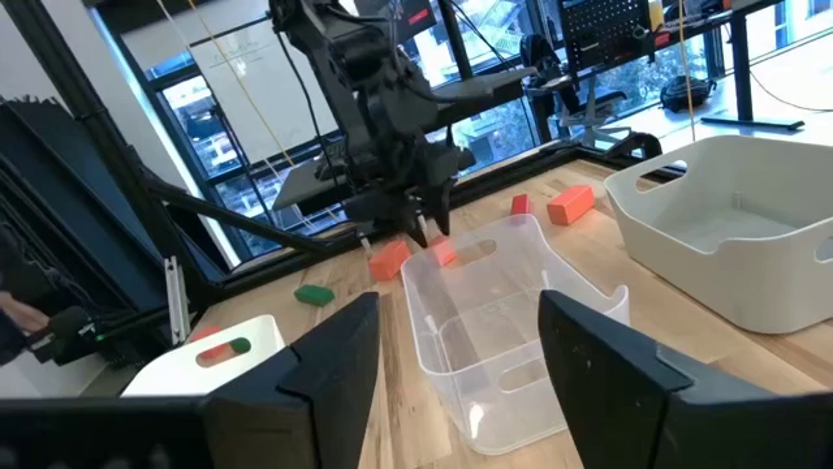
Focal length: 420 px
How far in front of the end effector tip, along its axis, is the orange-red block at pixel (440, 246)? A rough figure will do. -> 12 inches along the approach axis.
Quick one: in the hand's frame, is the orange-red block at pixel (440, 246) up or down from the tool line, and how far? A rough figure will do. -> Move 4 inches down.
